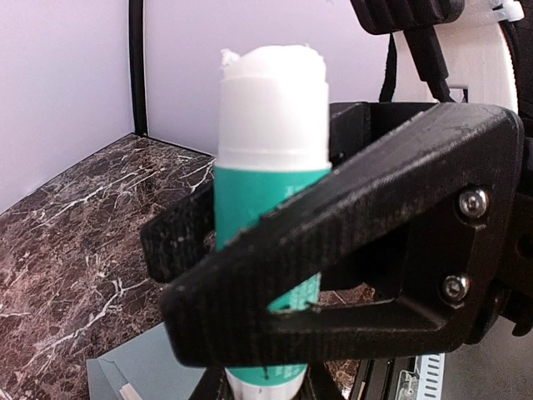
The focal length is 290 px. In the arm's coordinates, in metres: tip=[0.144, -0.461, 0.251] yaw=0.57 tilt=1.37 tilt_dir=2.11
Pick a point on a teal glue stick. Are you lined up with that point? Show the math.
Teal glue stick: at (275, 108)
Spot straight below the gripper: (266, 352)
Gap right in the image: about -0.008 m, after correcting for the viewing angle (in raw pixels, the point is right of the landing spot)
Gap up in the image: about 0.004 m
Image right, in the arm's axes = (cos(yaw), sin(yaw)) = (cos(0.57), sin(0.57)) = (0.842, 0.540)
Image up, in the arm's axes = (-sin(yaw), cos(yaw)) = (-0.540, 0.842)
Move = gap right * image right + gap up * image up = -0.008 * (0.842, 0.540) + 0.004 * (-0.540, 0.842) = (-0.009, -0.001) m
New position = tip + move = (0.144, -0.461) + (-0.009, -0.001) = (0.135, -0.462) m
Distance to move = sqrt((-0.009)^2 + (-0.001)^2) = 0.009 m
Lined up (within 0.02 m)? 0.009 < 0.02, so yes
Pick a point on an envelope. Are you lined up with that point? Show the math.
Envelope: at (141, 370)
Spot straight below the gripper: (266, 352)
Gap right in the image: about -0.114 m
Gap up in the image: about 0.065 m, after correcting for the viewing angle (in raw pixels, the point is below the landing spot)
Image right, in the arm's axes = (cos(yaw), sin(yaw)) = (cos(0.57), sin(0.57)) = (0.842, 0.540)
Image up, in the arm's axes = (-sin(yaw), cos(yaw)) = (-0.540, 0.842)
Move = gap right * image right + gap up * image up = -0.114 * (0.842, 0.540) + 0.065 * (-0.540, 0.842) = (-0.131, -0.007) m
New position = tip + move = (0.144, -0.461) + (-0.131, -0.007) = (0.013, -0.468) m
Distance to move = sqrt((-0.131)^2 + (-0.007)^2) = 0.131 m
Lined up (within 0.02 m)? 0.131 >= 0.02, so no
